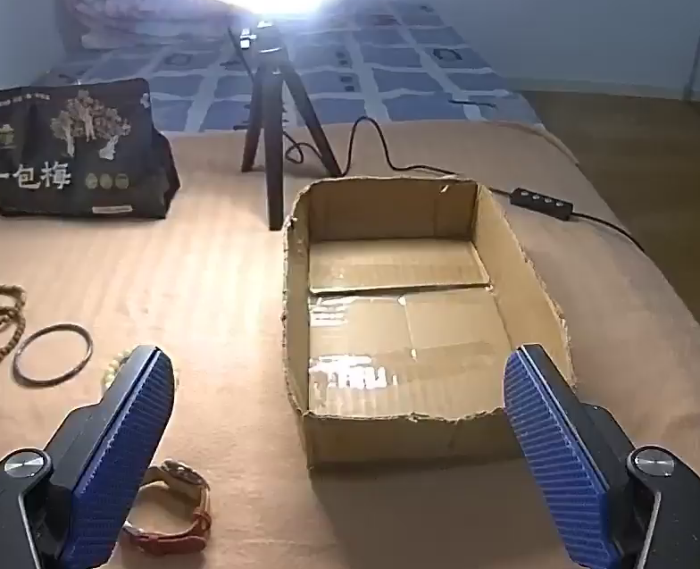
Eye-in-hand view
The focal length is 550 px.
1. How much distance separates the camera from the point at (475, 43)? No need to be exact.
1.7 m.
2. Estimate the extra distance from the camera to the point at (598, 76) compared with the point at (244, 347). No need to be exact.
1.4 m.
3. How far off is the point at (243, 152) from whoever took this picture? No need to be exact.
0.7 m.
4. Could you estimate how far the point at (566, 92) is from the camera? No need to be exact.
1.8 m.
5. need distance the point at (244, 347) to the point at (630, 192)
No need to be exact.
1.2 m.
6. Next: the point at (630, 192) or the point at (223, 319), which is closer to the camera?
The point at (223, 319).
7. Could you tell me how far apart the point at (598, 76) and the point at (475, 43) really are? No need to be exact.
0.5 m.
8. Estimate, in the real 3D scene, the distance from the point at (223, 319) to the point at (243, 152). No need to be exact.
0.3 m.
